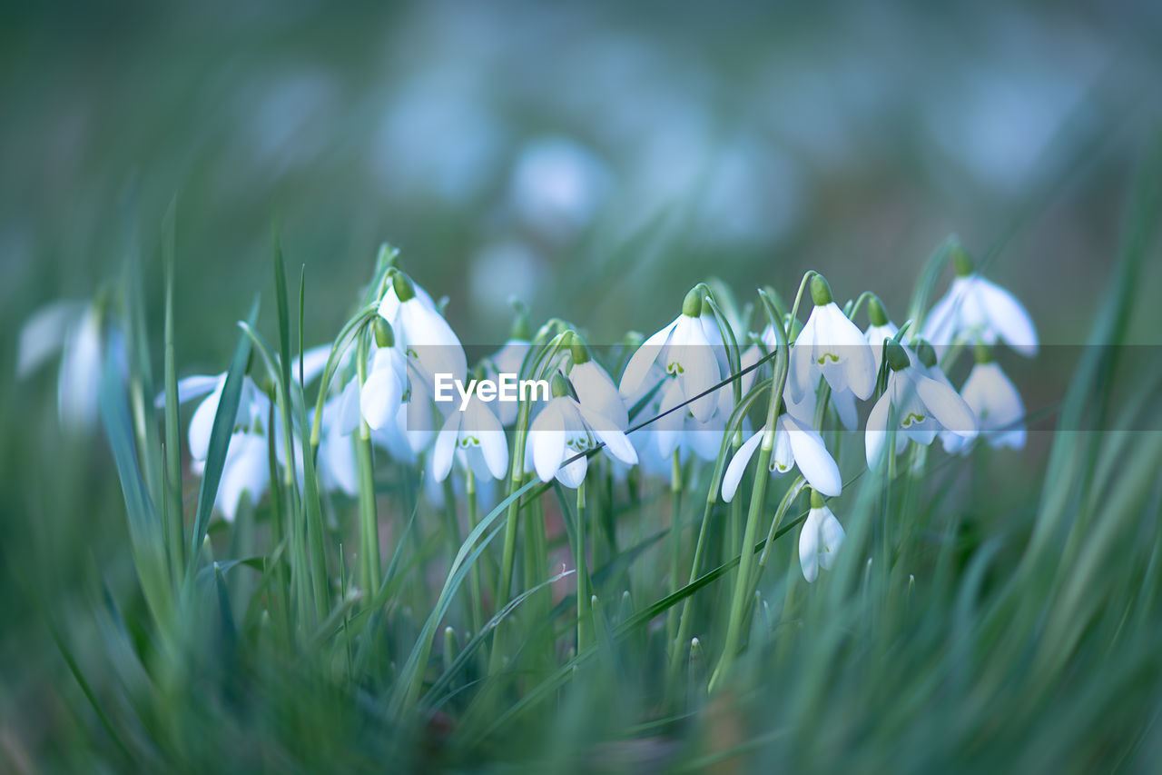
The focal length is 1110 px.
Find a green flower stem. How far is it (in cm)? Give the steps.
Pixel: (755, 494)
Endpoints: (713, 687), (804, 274)
Size in the image = sqrt((804 - 713)^2 + (687 - 274)^2) = 423 px
Physical size: about 9.5 cm
Distance from the camera = focal length * physical size / size in the image = 1110 * 9.5 / 423 = 24.9 cm
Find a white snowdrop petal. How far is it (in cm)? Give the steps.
Pixel: (812, 457)
Endpoints: (785, 414), (837, 494)
Size in the image = sqrt((837 - 785)^2 + (494 - 414)^2) = 95 px
Physical size: about 2.1 cm
Distance from the camera = focal length * physical size / size in the image = 1110 * 2.1 / 95 = 24.5 cm
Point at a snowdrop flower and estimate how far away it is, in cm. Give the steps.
Pixel: (680, 359)
Endpoints: (687, 293), (690, 412)
Size in the image = sqrt((690 - 687)^2 + (412 - 293)^2) = 119 px
Physical size: about 2.7 cm
Distance from the camera = focal length * physical size / size in the image = 1110 * 2.7 / 119 = 25.2 cm
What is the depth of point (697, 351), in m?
0.249
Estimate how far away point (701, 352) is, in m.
0.249
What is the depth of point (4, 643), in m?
0.306
